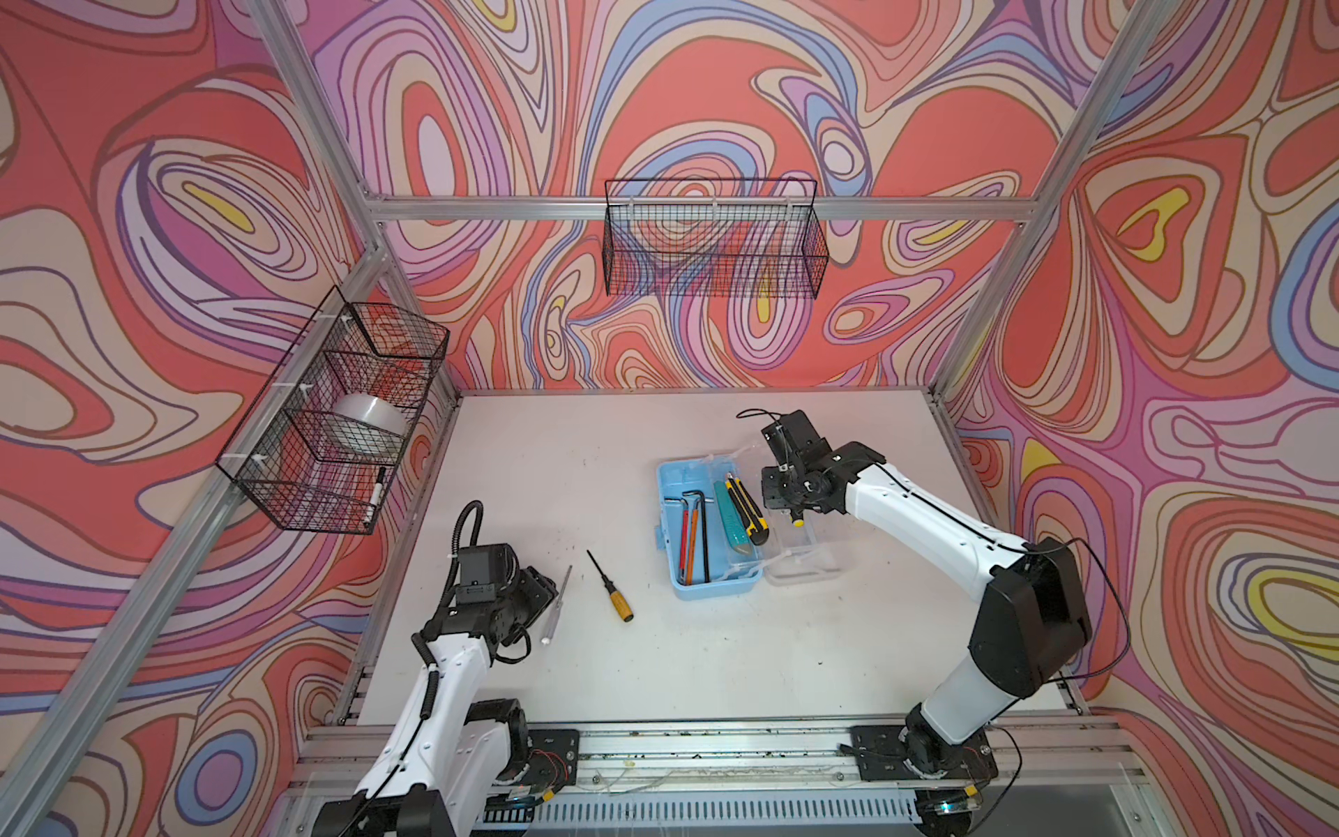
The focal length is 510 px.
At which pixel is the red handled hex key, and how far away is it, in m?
(684, 524), 1.009 m
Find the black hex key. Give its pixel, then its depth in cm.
(706, 538), 97.6 cm
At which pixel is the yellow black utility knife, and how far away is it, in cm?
(757, 525), 90.0 cm
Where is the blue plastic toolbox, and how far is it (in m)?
(712, 536), 0.995 m
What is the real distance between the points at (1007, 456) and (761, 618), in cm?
60.5
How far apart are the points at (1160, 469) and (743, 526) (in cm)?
59.3
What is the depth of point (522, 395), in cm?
127.9
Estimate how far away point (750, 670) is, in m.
0.824
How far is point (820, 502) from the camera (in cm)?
68.7
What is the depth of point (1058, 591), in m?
0.485
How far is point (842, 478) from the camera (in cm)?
59.5
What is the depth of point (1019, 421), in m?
0.992
